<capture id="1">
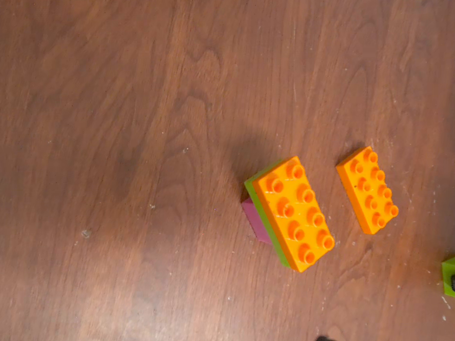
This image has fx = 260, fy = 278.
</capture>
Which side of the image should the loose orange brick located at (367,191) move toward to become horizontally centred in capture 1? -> Left
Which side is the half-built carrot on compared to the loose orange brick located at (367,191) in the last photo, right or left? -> Left
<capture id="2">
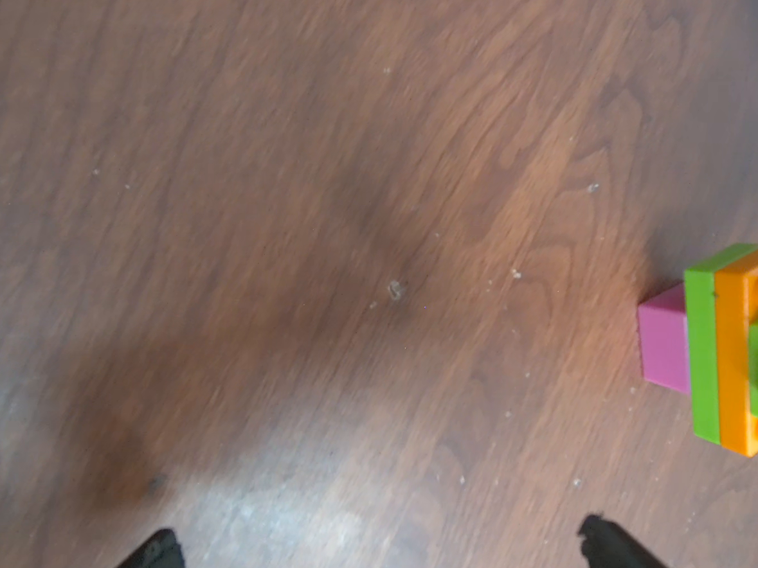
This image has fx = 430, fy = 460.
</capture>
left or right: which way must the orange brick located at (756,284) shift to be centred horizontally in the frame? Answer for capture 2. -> Left
